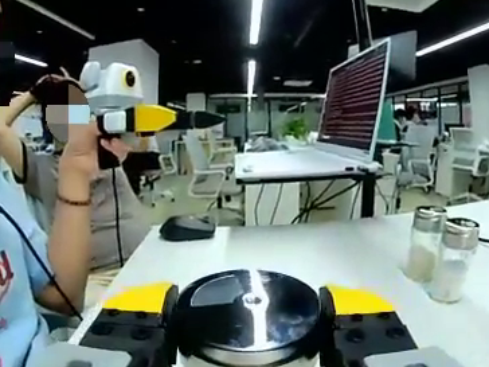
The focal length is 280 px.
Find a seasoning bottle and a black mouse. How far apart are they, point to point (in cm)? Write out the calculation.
Seasoning bottle: at (460, 241), depth ≈ 22.1 cm
Black mouse: at (182, 227), depth ≈ 46.5 cm
Gap across the image ≈ 33.0 cm
Depth gap = 46.5 - 22.1 = 24.4 cm
Distance = √(gap across the image² + depth gap²) = √(33.0² + 24.4²) = 41.0 cm
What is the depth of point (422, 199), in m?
3.169
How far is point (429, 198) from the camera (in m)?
3.209
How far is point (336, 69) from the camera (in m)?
0.745
